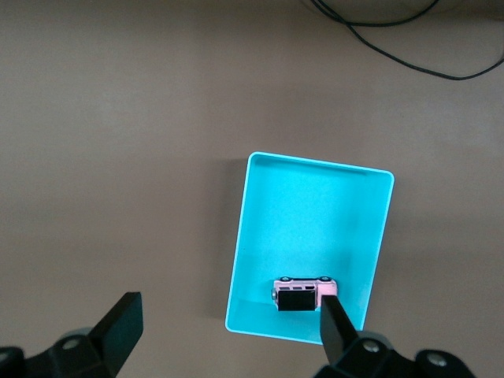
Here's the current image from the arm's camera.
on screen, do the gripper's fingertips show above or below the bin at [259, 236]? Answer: Below
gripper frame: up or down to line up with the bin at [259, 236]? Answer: Down
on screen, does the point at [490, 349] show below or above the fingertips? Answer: Below
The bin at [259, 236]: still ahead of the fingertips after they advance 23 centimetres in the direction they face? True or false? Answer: True
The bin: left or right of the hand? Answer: right
